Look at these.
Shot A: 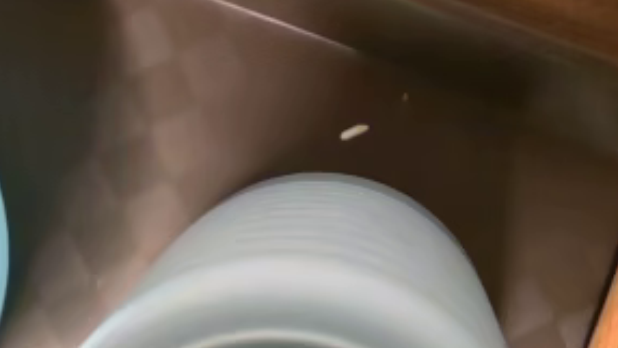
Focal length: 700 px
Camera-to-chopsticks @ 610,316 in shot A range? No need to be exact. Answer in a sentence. It's roughly 15 cm from the lens.
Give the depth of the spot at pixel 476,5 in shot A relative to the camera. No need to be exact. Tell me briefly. 15 cm or so.
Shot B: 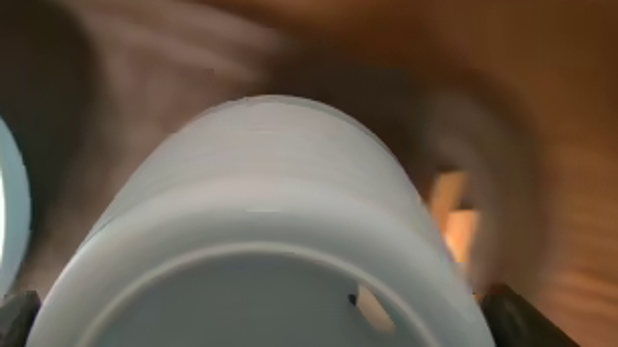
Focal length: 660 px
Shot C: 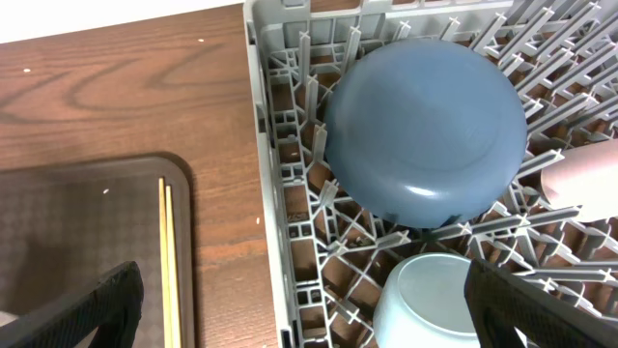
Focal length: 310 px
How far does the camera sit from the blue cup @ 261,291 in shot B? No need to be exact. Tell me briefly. Maybe 7 cm.
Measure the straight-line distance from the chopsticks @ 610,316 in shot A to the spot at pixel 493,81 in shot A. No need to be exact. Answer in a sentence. That's roughly 6 cm.
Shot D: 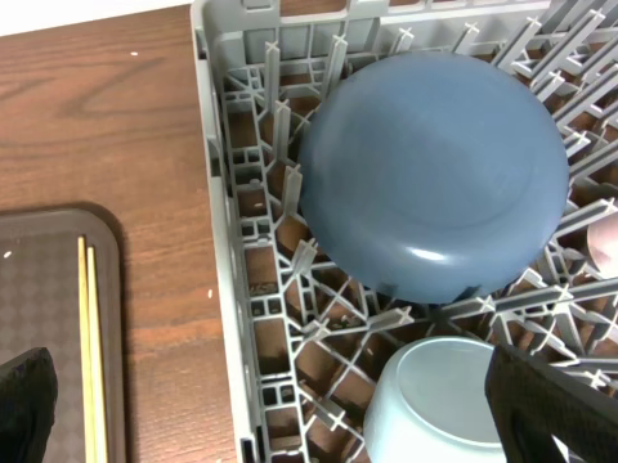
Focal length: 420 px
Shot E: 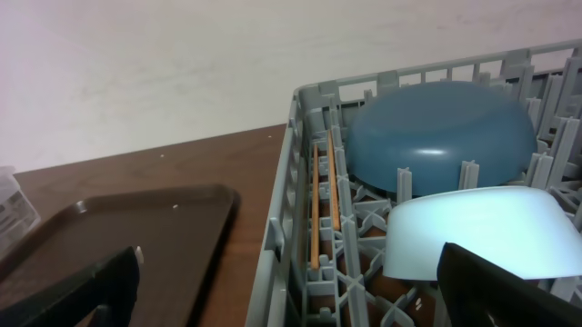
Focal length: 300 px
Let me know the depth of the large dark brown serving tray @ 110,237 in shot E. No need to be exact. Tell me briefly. Looks like 40 cm.
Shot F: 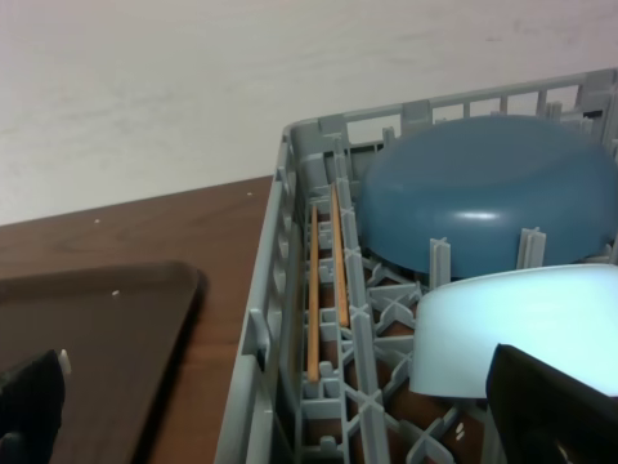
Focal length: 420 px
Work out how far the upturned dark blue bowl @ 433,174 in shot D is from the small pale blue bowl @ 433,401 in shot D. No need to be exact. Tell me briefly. Around 14 cm.
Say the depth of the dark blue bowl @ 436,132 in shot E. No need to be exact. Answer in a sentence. It's roughly 28 cm from the lens.
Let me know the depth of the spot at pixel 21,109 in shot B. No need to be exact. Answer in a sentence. Its depth is about 22 cm.
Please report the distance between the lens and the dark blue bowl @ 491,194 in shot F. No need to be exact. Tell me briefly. 28 cm, roughly.
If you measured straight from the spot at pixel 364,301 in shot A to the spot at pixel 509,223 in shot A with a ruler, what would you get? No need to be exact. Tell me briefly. Approximately 9 cm.
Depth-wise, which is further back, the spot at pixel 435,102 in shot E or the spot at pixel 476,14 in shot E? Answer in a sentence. The spot at pixel 476,14 in shot E lies farther out.
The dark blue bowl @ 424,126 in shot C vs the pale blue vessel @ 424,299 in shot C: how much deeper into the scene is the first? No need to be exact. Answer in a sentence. The gap is 4 cm.
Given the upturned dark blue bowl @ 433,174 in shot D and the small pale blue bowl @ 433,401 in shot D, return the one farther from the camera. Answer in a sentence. My answer is the upturned dark blue bowl.
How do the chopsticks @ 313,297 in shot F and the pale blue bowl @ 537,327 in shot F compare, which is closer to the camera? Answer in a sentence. The nearer one is the pale blue bowl.
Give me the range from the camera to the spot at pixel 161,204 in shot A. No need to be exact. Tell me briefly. Around 16 cm.
